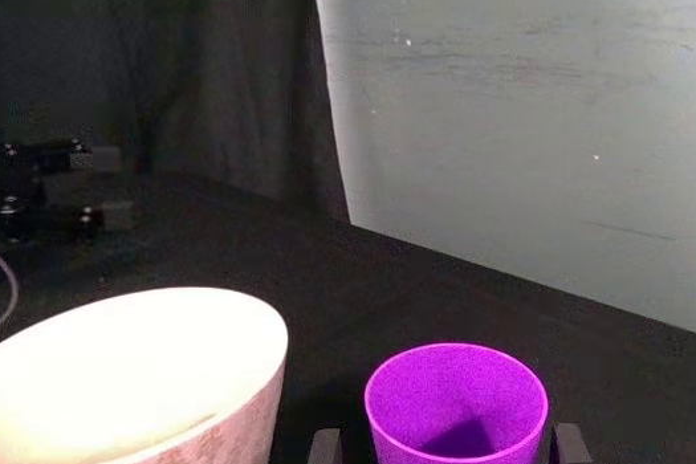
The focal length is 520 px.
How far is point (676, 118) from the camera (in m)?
0.592
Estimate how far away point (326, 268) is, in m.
0.479
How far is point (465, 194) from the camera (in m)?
0.827
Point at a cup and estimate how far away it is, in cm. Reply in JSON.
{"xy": [456, 410], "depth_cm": 22.2}
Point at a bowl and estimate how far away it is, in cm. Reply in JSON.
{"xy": [133, 403], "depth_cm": 27.3}
